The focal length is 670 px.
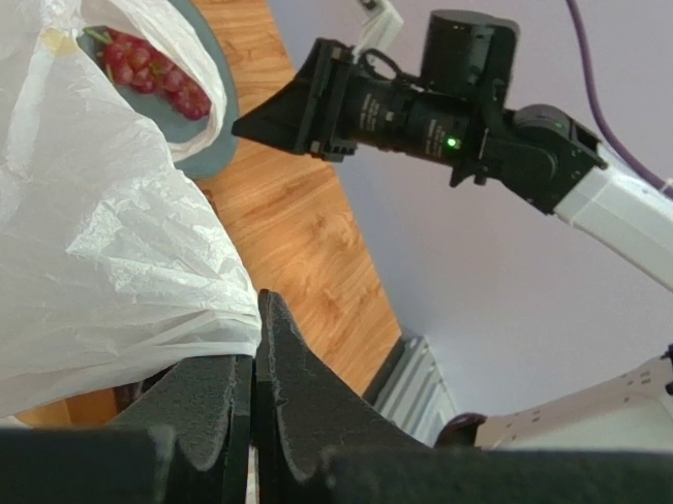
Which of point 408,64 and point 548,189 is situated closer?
point 548,189

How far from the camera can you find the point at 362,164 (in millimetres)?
957

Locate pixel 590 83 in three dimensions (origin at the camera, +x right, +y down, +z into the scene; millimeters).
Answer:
(299, -202, 827)

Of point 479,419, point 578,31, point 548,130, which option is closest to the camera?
point 548,130

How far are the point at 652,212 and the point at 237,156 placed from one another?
1.301 ft

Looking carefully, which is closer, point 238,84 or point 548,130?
point 548,130

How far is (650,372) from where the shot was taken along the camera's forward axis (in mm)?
613

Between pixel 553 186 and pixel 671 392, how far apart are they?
20.4cm

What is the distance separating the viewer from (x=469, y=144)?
0.53 meters

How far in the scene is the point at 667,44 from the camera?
2.594 ft

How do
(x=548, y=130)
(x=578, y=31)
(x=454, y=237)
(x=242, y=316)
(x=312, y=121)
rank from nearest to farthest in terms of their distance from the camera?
(x=242, y=316), (x=548, y=130), (x=312, y=121), (x=578, y=31), (x=454, y=237)

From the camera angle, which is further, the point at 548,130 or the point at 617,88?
the point at 617,88

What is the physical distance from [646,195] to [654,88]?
346 millimetres

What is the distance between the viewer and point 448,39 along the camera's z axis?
0.51 m

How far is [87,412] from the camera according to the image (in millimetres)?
441

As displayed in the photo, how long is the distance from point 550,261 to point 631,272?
9.4cm

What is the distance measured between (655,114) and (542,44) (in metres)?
0.15

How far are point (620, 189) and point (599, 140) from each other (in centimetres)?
4.8

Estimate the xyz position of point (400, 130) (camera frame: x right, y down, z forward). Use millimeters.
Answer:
(50, -99, 552)

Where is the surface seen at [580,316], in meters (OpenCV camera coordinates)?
(0.315, 0.083, 0.924)

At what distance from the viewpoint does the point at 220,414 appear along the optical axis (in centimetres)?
8.2

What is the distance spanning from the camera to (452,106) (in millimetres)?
536

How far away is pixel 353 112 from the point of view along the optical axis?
1.839 feet
